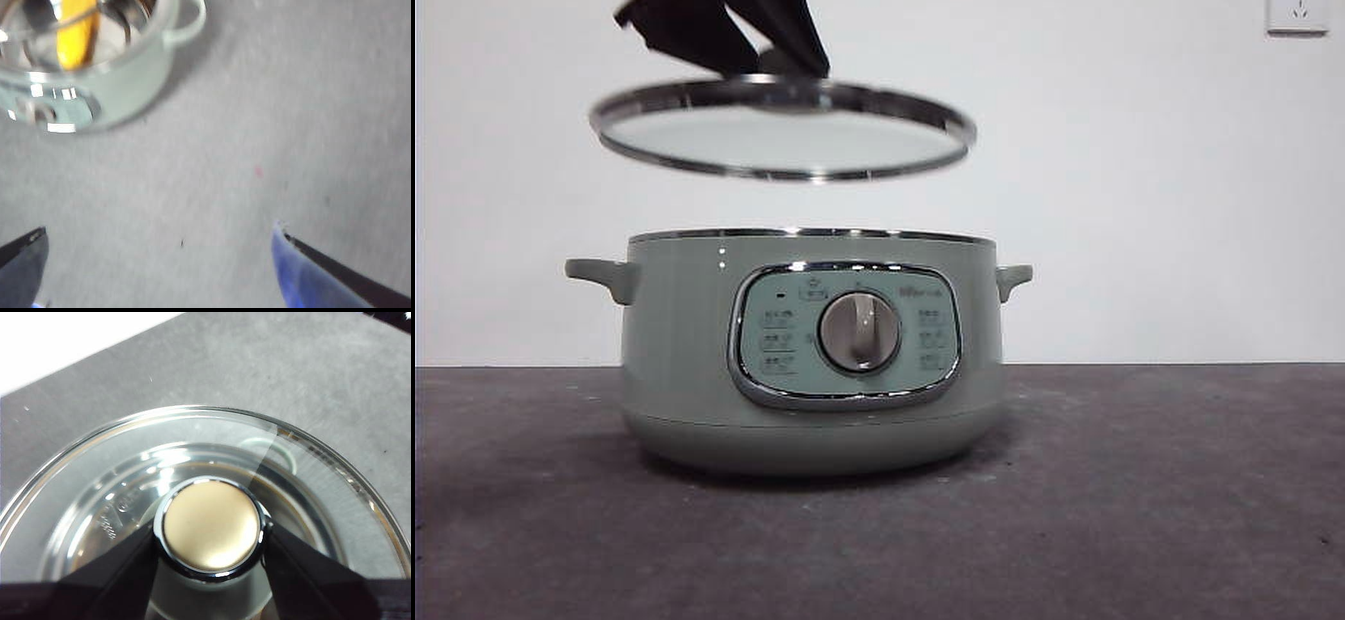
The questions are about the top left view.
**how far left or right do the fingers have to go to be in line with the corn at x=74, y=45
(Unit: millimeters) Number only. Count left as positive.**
107

